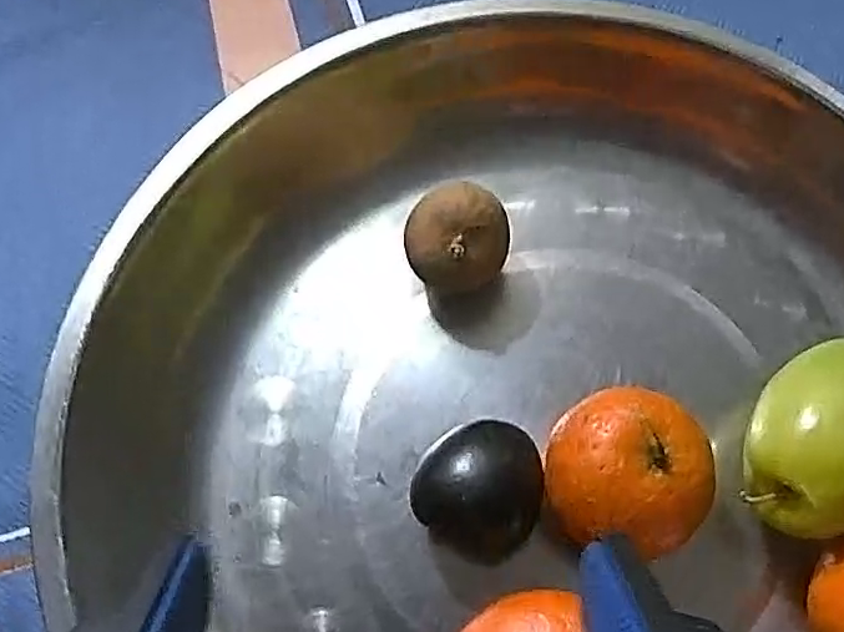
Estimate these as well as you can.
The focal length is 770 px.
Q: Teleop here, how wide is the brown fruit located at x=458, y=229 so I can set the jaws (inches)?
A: 1 inch.
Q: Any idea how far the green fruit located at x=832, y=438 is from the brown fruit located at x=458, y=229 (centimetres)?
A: 9 centimetres.
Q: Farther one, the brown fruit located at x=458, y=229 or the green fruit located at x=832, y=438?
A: The brown fruit.
